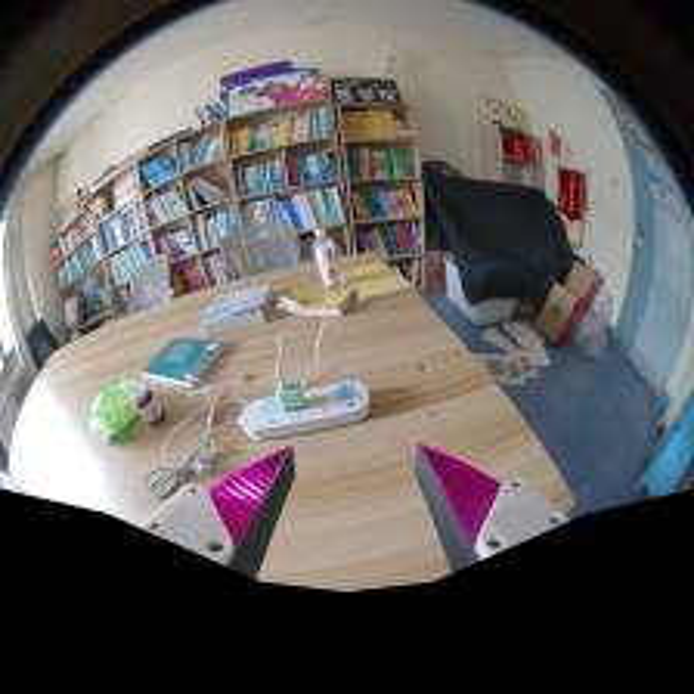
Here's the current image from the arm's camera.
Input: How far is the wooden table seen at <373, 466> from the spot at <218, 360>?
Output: Roughly 48.6 cm.
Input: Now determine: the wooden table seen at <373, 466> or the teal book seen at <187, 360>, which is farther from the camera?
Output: The teal book.
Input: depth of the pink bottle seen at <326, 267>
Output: Roughly 82.5 cm.
